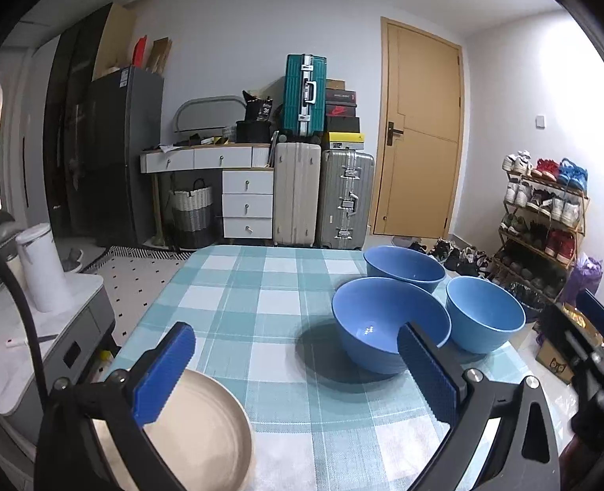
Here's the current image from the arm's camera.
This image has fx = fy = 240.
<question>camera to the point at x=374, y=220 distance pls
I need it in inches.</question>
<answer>around 86.1 inches</answer>
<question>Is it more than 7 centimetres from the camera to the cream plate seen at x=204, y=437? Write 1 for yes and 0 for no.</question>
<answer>1</answer>
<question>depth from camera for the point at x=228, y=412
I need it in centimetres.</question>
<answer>around 20.9 centimetres</answer>
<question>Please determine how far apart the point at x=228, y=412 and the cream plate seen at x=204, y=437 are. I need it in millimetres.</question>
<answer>around 42 millimetres</answer>
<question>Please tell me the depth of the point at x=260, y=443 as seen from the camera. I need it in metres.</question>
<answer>around 0.189 metres</answer>
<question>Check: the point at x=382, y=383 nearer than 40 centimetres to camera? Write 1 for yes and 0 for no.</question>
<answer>1</answer>
